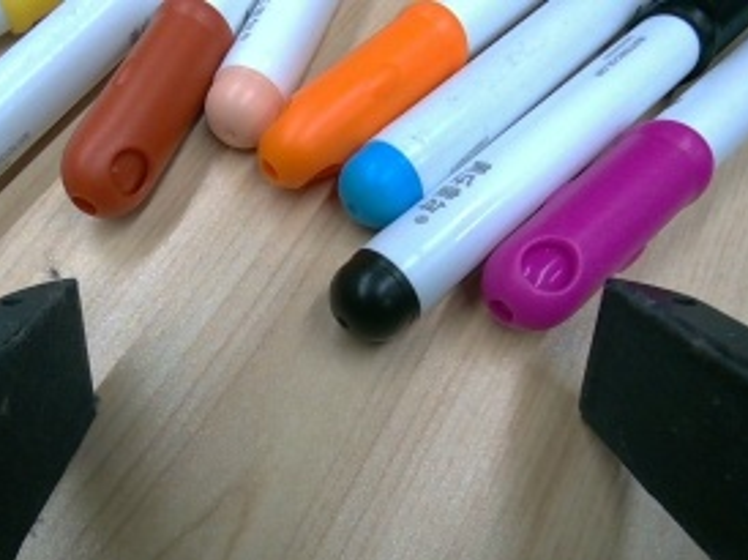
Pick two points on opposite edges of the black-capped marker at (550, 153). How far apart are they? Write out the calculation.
True span: about 1.3 cm
Opposite edges: (520, 120), (569, 175)
Apparent span = sqrt((569 - 520)^2 + (175 - 120)^2) = 74 px
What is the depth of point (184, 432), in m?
0.097
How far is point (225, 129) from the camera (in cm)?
11.3
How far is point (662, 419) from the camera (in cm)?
7.5
